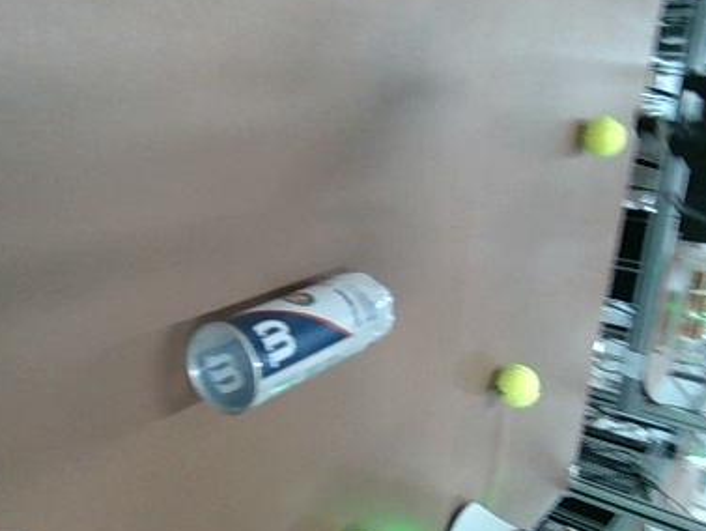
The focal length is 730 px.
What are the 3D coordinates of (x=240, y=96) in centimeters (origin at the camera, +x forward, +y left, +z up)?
(57.7, 9.0, 13.3)

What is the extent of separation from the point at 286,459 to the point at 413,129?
0.381 meters

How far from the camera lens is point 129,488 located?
550 mm

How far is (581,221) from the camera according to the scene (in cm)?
141.7

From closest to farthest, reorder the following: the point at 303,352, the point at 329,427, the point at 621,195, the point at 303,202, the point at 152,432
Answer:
the point at 152,432 < the point at 303,352 < the point at 303,202 < the point at 329,427 < the point at 621,195

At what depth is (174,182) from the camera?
0.535 m

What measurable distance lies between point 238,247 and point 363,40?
245mm

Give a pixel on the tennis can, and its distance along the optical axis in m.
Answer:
(286, 341), 0.589 m

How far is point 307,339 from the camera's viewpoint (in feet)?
1.993

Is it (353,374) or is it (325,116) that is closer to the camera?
(325,116)

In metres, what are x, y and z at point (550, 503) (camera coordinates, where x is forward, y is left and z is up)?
(1.663, -0.448, -0.546)

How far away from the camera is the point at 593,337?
166.5 centimetres

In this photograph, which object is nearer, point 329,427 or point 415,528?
point 329,427

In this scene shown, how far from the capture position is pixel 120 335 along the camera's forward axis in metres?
0.516

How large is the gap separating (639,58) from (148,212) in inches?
50.35

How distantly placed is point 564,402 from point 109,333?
4.165 feet

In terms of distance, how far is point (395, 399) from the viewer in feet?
2.960

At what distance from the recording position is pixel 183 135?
534 millimetres
